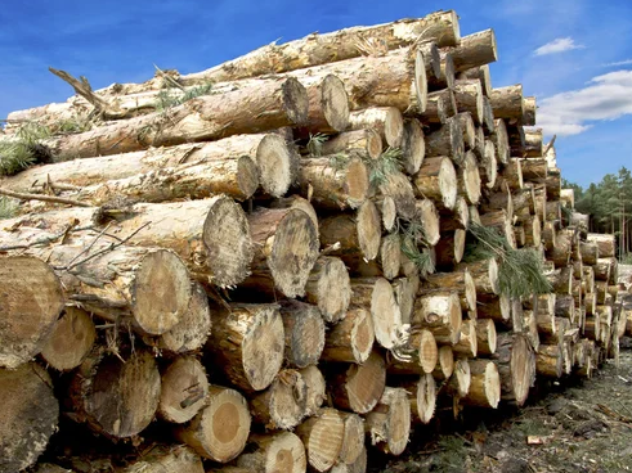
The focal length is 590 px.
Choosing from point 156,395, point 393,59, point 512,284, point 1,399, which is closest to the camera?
point 1,399

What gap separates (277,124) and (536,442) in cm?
377

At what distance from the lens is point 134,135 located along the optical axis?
435cm

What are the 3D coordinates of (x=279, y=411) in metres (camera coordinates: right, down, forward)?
(-0.19, 0.92, 3.09)

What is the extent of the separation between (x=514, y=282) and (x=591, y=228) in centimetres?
3561

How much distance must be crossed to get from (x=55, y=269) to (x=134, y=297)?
0.37 meters

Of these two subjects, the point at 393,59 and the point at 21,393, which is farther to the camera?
the point at 393,59

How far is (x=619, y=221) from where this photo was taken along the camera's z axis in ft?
116

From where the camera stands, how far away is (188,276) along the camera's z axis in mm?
2433

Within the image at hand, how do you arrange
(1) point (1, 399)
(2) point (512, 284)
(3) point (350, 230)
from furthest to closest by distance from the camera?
(2) point (512, 284), (3) point (350, 230), (1) point (1, 399)

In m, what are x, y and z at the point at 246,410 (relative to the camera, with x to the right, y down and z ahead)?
(-0.35, 0.88, 2.97)

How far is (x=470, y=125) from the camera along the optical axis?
18.0 feet

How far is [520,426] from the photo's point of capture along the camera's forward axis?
583cm

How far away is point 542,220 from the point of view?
7620 millimetres

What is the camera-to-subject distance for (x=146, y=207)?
2.92 meters

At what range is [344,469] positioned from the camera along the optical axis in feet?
12.3

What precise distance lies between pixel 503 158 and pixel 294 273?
4.31 meters

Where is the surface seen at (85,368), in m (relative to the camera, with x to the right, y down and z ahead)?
(-0.93, 0.53, 2.34)

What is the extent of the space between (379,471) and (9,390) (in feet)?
10.4

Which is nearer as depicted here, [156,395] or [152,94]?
[156,395]

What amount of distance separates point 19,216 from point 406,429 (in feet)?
9.82

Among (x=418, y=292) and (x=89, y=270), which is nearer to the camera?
(x=89, y=270)

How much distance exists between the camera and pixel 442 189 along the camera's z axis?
4778 mm
